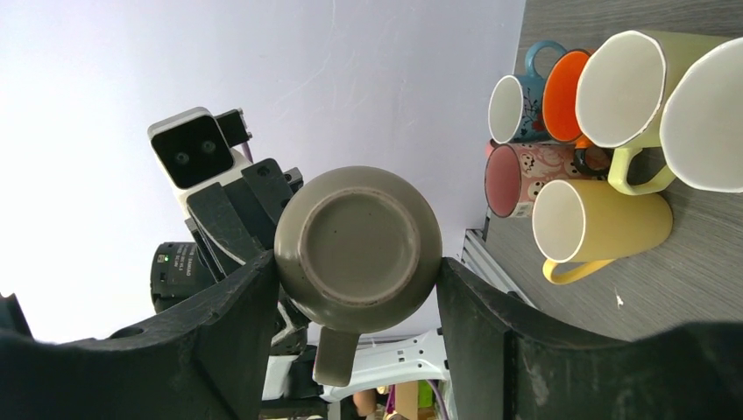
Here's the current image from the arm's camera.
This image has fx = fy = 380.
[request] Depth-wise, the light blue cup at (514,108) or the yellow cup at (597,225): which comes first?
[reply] yellow cup
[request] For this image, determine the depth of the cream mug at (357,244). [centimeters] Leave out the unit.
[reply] 12.9
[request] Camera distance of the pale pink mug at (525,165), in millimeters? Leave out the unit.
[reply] 401
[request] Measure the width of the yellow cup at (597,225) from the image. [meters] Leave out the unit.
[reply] 0.079
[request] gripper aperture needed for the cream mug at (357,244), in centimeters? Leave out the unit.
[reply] 5.7
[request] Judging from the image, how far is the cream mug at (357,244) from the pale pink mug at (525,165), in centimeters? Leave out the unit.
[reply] 32.8
